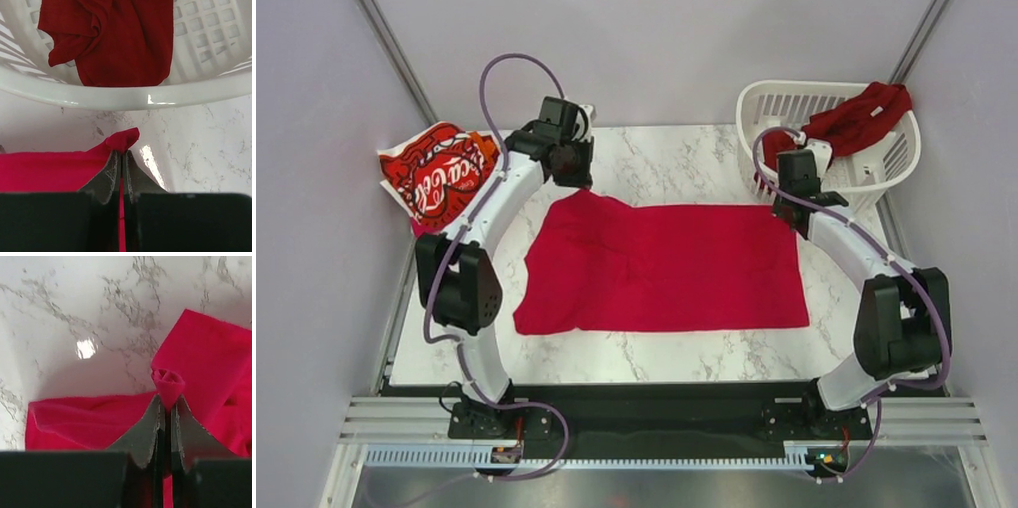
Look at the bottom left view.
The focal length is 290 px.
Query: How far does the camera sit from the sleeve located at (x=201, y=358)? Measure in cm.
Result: 21.8 centimetres or so.
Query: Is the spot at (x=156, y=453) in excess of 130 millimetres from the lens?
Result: no
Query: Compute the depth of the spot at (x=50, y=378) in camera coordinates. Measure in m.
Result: 0.316 metres.
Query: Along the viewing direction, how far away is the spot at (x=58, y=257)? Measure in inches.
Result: That's 11.0 inches.
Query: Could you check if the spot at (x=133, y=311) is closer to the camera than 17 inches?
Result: yes
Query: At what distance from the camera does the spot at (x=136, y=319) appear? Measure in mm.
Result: It's 296 millimetres away.
